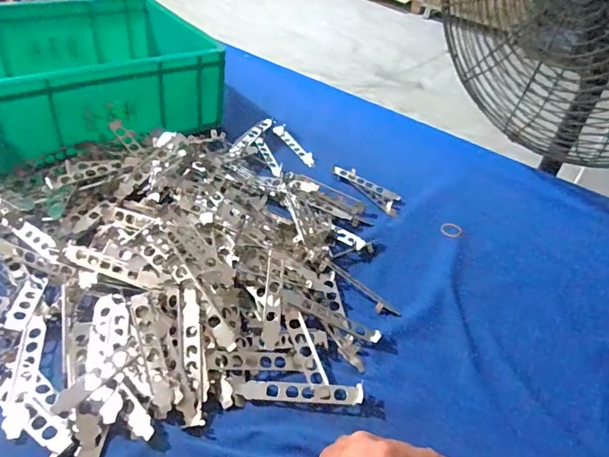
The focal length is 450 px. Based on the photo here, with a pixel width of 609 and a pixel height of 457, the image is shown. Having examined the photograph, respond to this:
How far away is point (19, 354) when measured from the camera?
43.4 centimetres

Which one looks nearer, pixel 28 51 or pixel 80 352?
pixel 80 352

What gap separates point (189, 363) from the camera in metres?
0.44

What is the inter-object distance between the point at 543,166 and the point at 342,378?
0.65 metres

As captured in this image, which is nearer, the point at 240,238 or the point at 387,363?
the point at 387,363

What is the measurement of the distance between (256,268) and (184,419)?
180mm

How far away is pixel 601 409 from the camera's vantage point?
1.553 ft

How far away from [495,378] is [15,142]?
706 mm

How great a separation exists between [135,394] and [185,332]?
72 millimetres

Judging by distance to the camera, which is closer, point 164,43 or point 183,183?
point 183,183

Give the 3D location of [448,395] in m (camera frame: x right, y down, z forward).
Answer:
(0.152, 0.176, 0.473)

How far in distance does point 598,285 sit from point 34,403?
66.4 centimetres

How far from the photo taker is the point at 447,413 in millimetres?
457

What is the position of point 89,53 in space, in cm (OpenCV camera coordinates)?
(-44.3, -35.9, 92.0)

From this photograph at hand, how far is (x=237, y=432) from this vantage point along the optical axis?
41.5 centimetres

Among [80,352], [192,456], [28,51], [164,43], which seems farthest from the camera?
[164,43]

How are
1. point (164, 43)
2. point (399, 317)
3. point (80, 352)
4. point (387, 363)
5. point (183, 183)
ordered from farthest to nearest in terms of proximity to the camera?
point (164, 43)
point (183, 183)
point (399, 317)
point (387, 363)
point (80, 352)

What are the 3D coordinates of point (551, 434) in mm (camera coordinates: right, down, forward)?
(247, 206, 447)

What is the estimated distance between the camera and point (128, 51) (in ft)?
3.15

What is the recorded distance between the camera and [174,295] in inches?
18.50

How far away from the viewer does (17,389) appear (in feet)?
1.35

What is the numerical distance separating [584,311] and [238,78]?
0.79m

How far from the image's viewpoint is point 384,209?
705mm
